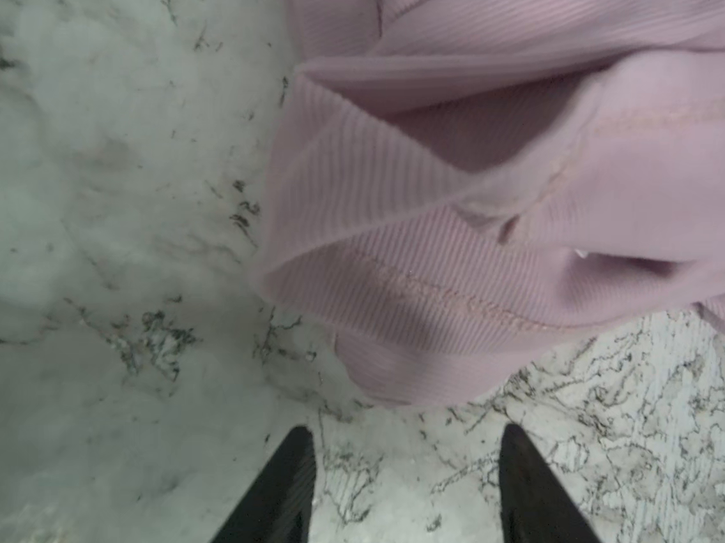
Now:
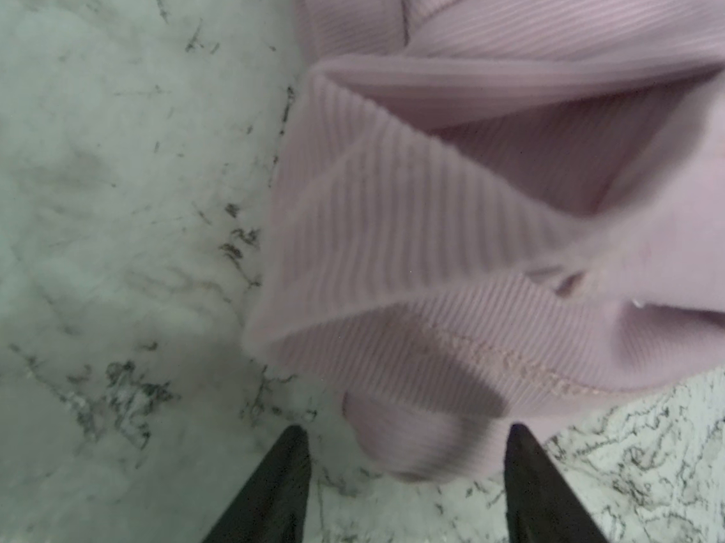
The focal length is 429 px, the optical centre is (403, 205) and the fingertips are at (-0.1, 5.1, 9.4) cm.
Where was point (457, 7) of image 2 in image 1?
[419, 8]
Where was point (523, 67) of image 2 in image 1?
[466, 61]
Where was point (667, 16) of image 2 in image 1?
[600, 9]
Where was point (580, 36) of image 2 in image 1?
[521, 30]
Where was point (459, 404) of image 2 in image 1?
[431, 341]
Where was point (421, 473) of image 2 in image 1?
[403, 399]
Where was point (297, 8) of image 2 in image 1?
[288, 8]
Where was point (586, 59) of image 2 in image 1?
[521, 51]
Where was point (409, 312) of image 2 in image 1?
[386, 265]
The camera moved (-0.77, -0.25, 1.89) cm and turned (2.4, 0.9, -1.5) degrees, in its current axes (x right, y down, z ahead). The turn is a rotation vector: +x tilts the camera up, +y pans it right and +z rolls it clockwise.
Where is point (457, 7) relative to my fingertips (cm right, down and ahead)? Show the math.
Same point in image 1: (419, 8)
Lens distortion: small
With the camera's turn undone = (419, 8) rotated by (-2.4, -0.9, 1.5) degrees = (417, 30)
Shift in x = 417 - 457 = -40 px
Pixels from centre = 417 - 403 = 14 px
Depth = (focal length * move right - pixels from centre * move ahead) / shift = (429 * (-0.77) - 14 * 1.89) / (-40) = (-330.33 - 26.46) / (-40) = -356.79 / (-40) = 8.9 cm
Right of the camera ~ 1.1 cm
Down from the camera ~ -3.9 cm
From the fingertips = (right, down, depth) - fingertips = (1.1, -3.9, 8.9) - (-0.1, 5.1, 9.4) = (1.2, -9.0, -0.5) cm
Is that point where the fingertips would close? no
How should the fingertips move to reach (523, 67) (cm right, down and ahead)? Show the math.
Same point in image 1: (466, 61)
Lens distortion: small
With the camera's turn undone = (466, 61) rotated by (-2.4, -0.9, 1.5) degrees = (462, 83)
Shift in x = 462 - 523 = -61 px
Pixels from centre = 462 - 403 = 59 px
Depth = (focal length * move right - pixels from centre * move ahead) / shift = (429 * (-0.77) - 59 * 1.89) / (-61) = (-330.33 - 111.51) / (-61) = -441.84 / (-61) = 7.2 cm
Right of the camera = (x - centre x) * depth / focal length = (523 - 403) * 7.2 / 429 = 2.0 cm
Down from the camera = (y - centre y) * depth / focal length = (67 - 205) * 7.2 / 429 = -2.3 cm
From the fingertips = (right, down, depth) - fingertips = (2.0, -2.3, 7.2) - (-0.1, 5.1, 9.4) = (2.1, -7.4, -2.2) cm
Is that point where the fingertips would close? no
